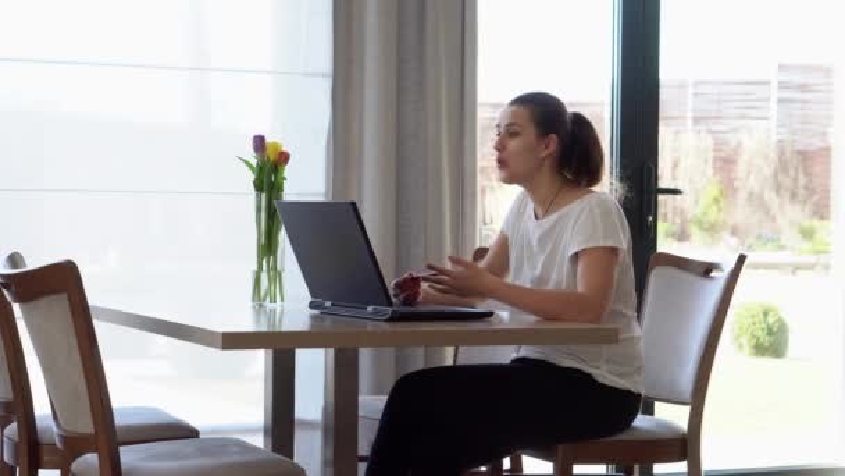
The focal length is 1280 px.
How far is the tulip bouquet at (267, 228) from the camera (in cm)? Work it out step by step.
Edge pixels: (263, 134), (263, 303)
Actual size ≈ 36.0 cm
Size in pixels = 303 - 134 = 169 px
Depth = focal length · actual size / size in pixels = 1280 · 36.0 / 169 = 272.7 cm
